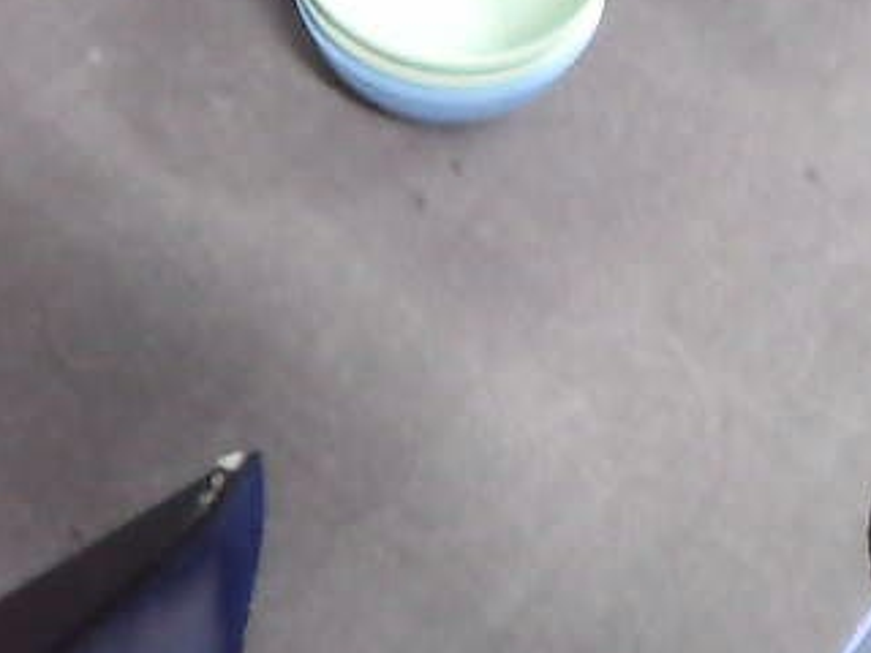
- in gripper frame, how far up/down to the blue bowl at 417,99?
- Down 6 cm.
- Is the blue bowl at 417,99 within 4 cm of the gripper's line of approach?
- No.
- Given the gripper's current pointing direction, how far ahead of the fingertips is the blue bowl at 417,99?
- 41 cm.
